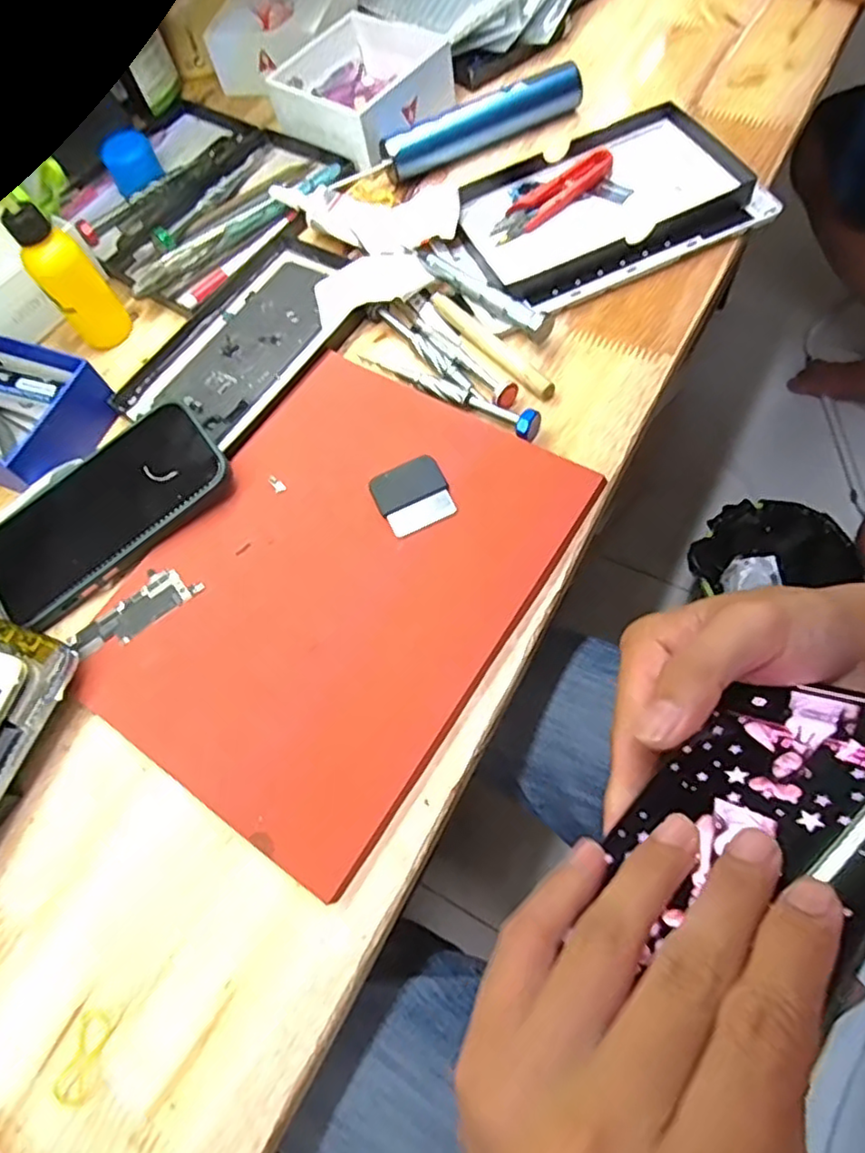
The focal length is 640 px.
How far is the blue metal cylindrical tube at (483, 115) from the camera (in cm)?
46.2
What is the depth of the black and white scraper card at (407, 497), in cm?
34.9
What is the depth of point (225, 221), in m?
0.475
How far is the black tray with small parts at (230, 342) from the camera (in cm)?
42.5
